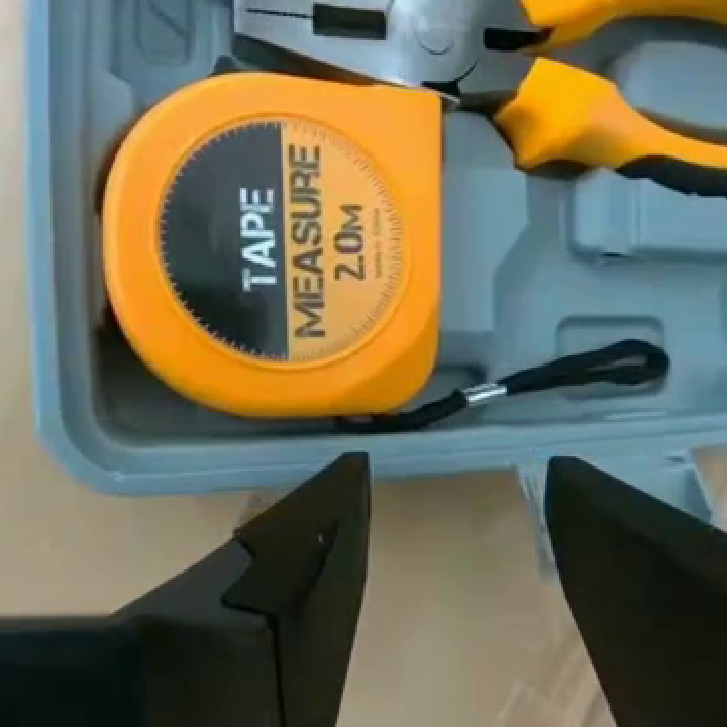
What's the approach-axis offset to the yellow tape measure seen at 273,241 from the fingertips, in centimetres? 1.4 centimetres
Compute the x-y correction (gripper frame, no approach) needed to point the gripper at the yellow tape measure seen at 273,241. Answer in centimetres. left: 3.3 centimetres, then up: 3.8 centimetres
